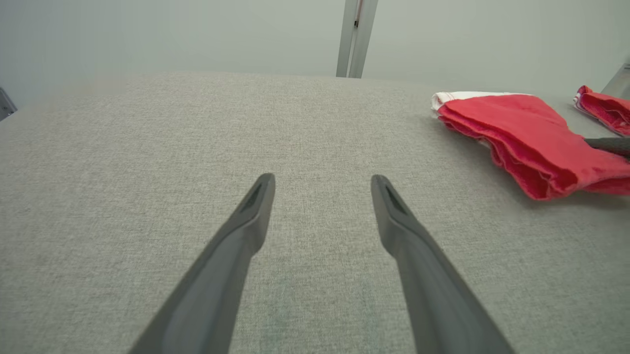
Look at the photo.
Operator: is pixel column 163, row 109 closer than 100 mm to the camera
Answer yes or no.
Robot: No
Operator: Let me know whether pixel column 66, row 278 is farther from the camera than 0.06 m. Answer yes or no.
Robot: Yes
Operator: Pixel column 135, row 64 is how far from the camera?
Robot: Roughly 64.9 cm
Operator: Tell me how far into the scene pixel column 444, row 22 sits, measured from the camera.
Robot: Roughly 63.7 cm
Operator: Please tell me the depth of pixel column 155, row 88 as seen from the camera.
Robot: Roughly 31.9 cm
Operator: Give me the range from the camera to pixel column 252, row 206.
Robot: Roughly 8.5 cm
